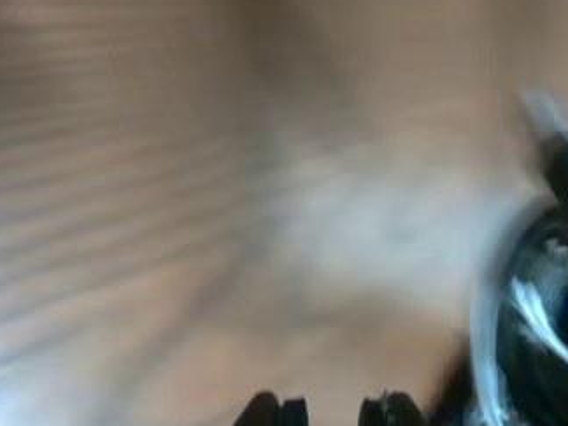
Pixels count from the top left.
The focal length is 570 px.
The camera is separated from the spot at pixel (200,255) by 7.8 inches.
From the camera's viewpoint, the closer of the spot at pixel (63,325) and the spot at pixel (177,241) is the spot at pixel (63,325).
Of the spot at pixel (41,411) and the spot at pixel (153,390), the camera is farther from the spot at pixel (153,390).
